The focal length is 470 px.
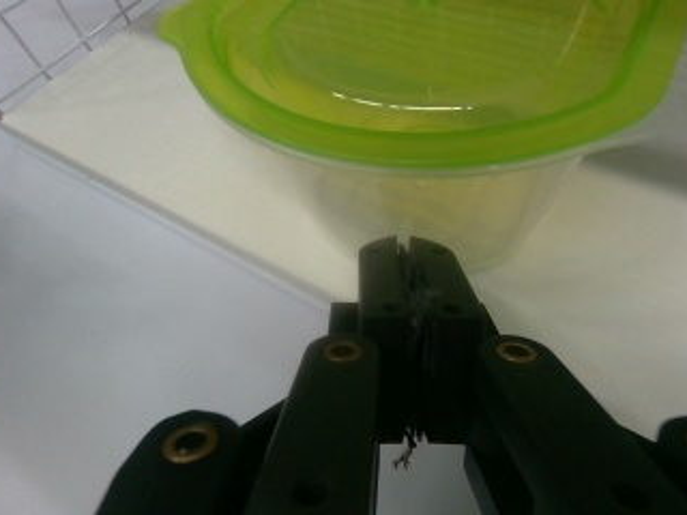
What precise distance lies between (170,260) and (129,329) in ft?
0.090

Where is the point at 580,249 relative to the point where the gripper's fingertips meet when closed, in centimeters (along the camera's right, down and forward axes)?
(5.5, -0.9, 1.7)

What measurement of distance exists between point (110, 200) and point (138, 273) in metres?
0.042

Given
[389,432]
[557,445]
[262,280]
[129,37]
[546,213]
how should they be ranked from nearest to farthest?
[557,445] < [389,432] < [546,213] < [262,280] < [129,37]

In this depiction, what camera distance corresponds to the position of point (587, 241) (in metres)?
0.130

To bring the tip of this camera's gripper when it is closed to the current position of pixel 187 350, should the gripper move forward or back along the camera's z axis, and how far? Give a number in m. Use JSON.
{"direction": "forward", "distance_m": 0.034}

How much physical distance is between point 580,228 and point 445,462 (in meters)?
0.076

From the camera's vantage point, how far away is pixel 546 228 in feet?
0.430

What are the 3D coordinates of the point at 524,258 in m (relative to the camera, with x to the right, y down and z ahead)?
(0.050, 0.000, 0.128)

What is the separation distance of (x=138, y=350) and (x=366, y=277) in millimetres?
96

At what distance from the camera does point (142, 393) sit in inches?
5.50

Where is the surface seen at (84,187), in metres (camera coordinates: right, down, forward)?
(-0.107, -0.029, 0.195)

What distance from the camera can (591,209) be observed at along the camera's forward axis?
0.136 m

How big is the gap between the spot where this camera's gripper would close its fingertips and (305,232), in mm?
44

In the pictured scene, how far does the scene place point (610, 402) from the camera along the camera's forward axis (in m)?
0.106

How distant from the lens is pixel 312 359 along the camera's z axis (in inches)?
2.74

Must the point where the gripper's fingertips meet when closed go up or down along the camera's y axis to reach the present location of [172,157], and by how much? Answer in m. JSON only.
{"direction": "up", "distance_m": 0.044}

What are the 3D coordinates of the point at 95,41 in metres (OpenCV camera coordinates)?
(-0.124, -0.108, 0.235)

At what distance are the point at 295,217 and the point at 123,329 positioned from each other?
67 mm

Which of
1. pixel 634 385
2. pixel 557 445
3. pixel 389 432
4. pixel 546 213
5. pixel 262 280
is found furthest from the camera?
pixel 262 280

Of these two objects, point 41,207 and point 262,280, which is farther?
point 41,207

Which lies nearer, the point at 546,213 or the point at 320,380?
the point at 320,380

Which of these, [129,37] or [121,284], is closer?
[121,284]

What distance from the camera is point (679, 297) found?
117 millimetres

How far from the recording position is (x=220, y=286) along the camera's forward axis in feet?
0.516

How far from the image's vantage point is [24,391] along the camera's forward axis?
146 millimetres

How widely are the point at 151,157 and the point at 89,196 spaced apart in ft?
0.121
